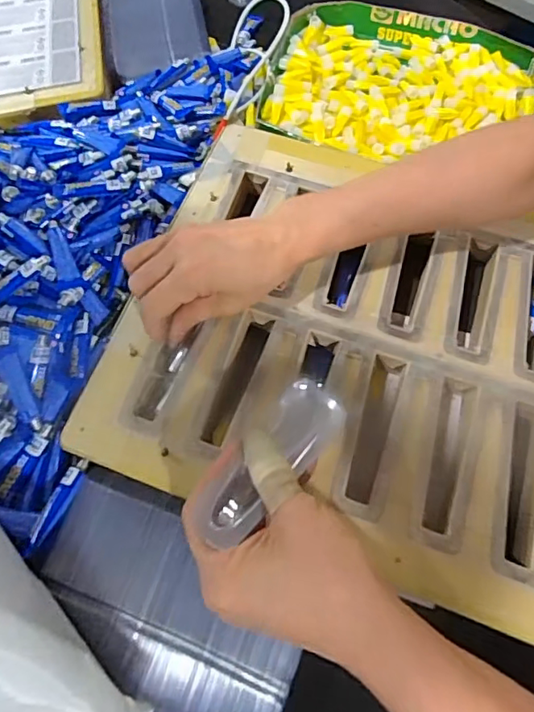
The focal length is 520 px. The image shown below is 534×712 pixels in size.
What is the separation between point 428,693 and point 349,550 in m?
0.06

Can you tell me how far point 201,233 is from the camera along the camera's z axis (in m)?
0.34

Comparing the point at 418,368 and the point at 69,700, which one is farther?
the point at 418,368

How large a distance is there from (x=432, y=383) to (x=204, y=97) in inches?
13.06

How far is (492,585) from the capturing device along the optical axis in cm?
34.7

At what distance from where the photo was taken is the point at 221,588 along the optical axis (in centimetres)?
28.9

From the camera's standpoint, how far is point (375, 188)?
0.34 metres

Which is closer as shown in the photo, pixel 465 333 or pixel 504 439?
pixel 504 439

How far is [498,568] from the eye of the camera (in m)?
0.35

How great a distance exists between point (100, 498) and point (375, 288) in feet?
0.77

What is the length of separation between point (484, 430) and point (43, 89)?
48.4 centimetres

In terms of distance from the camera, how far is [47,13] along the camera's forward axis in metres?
0.50

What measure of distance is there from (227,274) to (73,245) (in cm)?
15.6

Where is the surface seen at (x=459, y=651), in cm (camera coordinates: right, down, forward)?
(9.1, 12.9, 28.9)

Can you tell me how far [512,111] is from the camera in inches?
18.15

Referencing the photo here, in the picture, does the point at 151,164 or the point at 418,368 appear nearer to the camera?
the point at 418,368

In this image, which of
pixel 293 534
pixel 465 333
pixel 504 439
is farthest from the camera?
pixel 465 333

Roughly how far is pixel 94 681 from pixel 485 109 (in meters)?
0.52

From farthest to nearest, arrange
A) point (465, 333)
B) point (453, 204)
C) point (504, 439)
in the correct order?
point (465, 333) > point (504, 439) > point (453, 204)

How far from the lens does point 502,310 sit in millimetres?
390

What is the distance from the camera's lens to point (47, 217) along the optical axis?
0.41 metres

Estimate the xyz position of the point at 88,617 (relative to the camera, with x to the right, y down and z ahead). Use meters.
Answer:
(-0.103, 0.141, 0.368)

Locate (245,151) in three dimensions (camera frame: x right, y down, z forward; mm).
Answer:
(-20, -185, 441)
